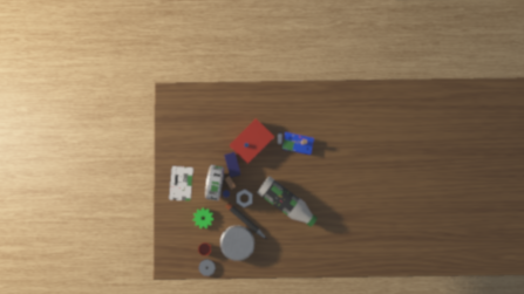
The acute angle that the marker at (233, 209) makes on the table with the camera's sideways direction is 40 deg.
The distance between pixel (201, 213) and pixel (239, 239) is 11.7 centimeters.
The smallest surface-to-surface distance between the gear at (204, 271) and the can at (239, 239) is 3.5 centimeters.
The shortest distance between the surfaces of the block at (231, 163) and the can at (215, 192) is 0.9 centimeters.
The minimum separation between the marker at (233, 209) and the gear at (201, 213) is 3.7 centimeters.
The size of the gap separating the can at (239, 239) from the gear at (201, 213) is 3.7 centimeters.
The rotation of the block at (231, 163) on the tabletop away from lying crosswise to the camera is 74 deg.
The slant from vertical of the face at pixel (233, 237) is 90 deg.
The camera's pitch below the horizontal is 81 deg.
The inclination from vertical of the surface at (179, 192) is 90 deg.
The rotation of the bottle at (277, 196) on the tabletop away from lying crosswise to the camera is 36 deg.
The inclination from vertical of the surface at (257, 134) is 90 deg.
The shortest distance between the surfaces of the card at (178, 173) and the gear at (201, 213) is 3.0 centimeters.
